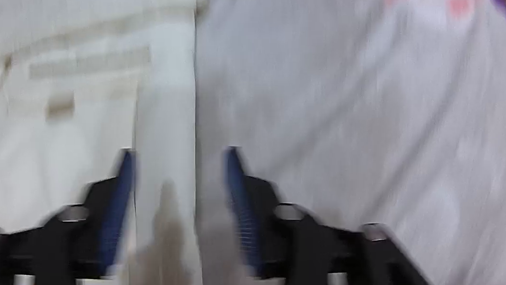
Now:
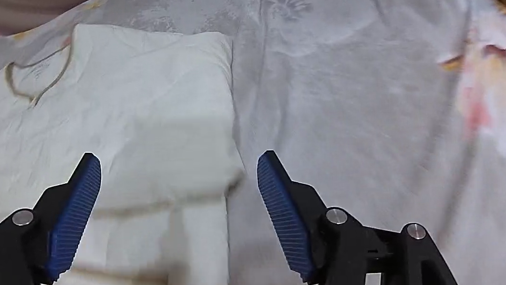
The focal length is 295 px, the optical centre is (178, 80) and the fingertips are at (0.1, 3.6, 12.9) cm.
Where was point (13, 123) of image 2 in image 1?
[29, 5]
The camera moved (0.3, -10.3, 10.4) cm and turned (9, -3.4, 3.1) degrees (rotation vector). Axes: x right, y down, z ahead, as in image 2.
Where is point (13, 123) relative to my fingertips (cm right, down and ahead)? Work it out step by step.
In image 1: (29, 5)
Lens distortion: too large to triangulate
Estimated depth ≈ 30.8 cm
Right of the camera ≈ -19.6 cm
Down from the camera ≈ 5.2 cm
Offset = (right, down, depth) - fingertips = (-19.6, 5.2, 30.8) - (0.1, 3.6, 12.9) = (-19.7, 1.6, 17.9) cm
Between the fingers? no
